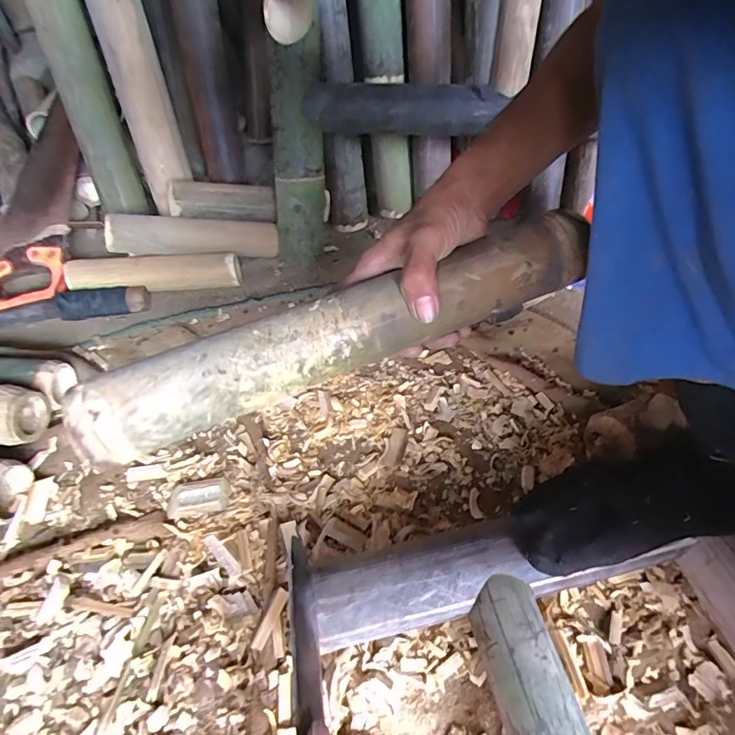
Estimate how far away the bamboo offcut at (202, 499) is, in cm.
51.5
